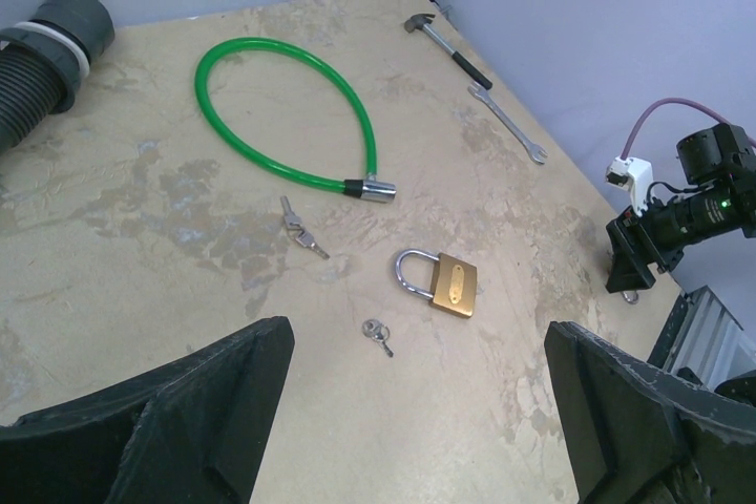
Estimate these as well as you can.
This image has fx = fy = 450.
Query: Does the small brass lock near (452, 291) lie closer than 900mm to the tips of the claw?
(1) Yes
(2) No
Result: 1
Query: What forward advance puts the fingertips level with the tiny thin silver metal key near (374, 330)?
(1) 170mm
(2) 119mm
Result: 1
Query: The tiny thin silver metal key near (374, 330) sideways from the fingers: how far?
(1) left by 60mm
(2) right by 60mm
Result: 1
